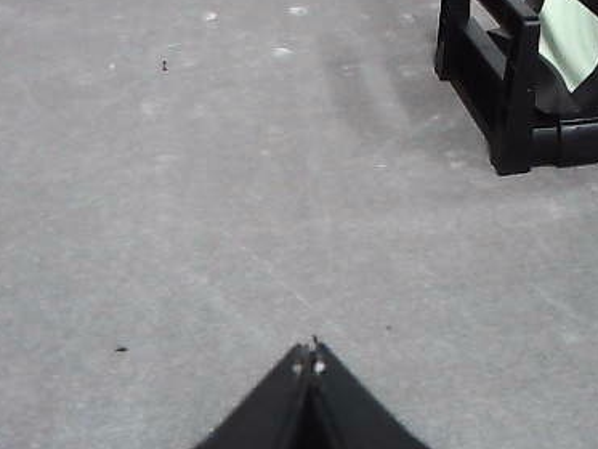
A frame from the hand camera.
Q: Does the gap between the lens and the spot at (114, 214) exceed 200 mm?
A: Yep
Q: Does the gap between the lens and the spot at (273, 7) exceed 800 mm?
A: Nope
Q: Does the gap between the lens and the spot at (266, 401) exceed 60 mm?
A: Yep
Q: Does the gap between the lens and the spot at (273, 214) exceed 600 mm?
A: Nope
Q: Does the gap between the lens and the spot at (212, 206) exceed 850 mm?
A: Nope
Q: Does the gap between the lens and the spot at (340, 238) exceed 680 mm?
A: Nope
